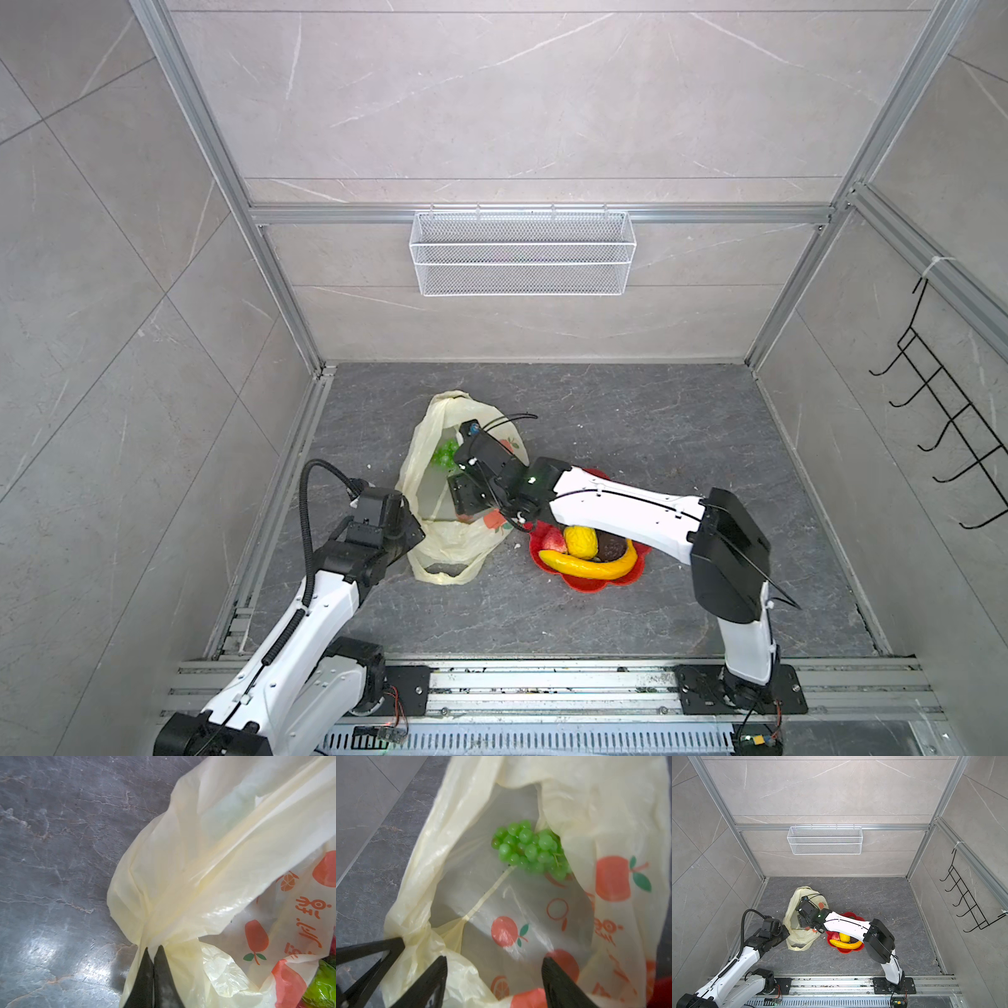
Looking through the camera, pixel (52, 938) is about 126 mm away.
In the depth comparison of pixel (11, 954) and pixel (126, 784), the closer one is pixel (11, 954).
Seen from the camera, pixel (11, 801) lies at a depth of 112 mm.
